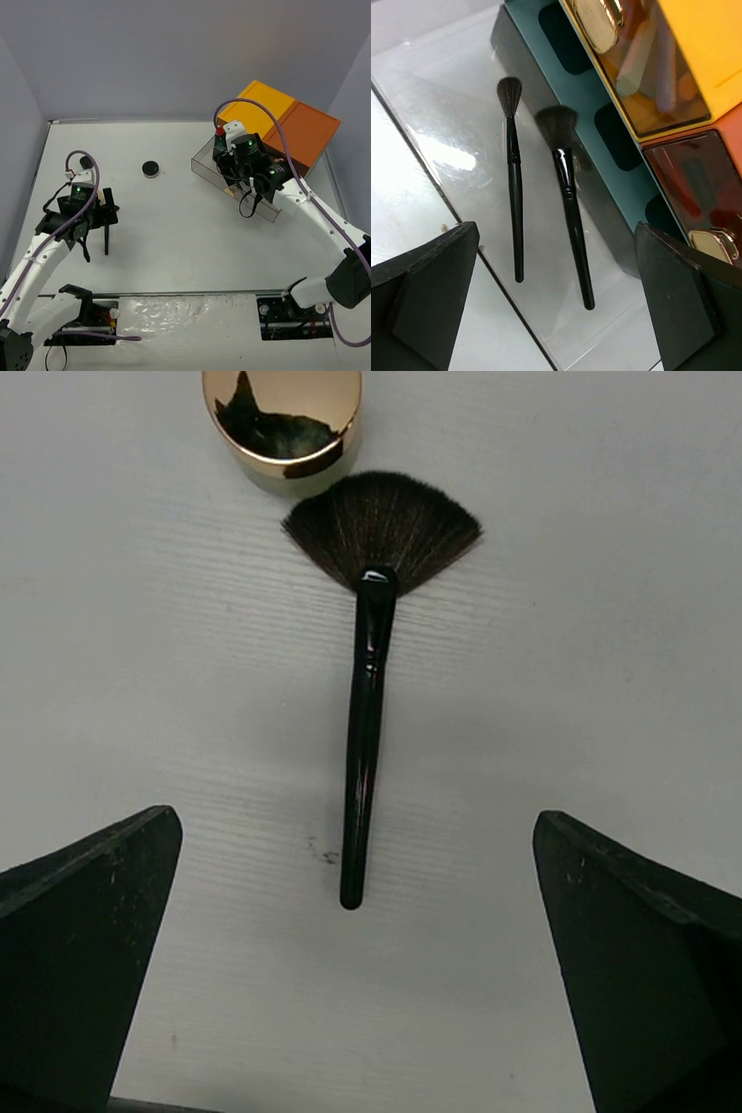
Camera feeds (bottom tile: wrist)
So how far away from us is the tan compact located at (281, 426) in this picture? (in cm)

20.9 cm

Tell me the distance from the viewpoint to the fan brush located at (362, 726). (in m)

0.260 m

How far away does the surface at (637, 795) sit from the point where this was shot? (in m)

0.274 m

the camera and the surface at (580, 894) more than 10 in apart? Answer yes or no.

no

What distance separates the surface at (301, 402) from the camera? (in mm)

208 mm

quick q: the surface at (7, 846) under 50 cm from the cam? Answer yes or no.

yes

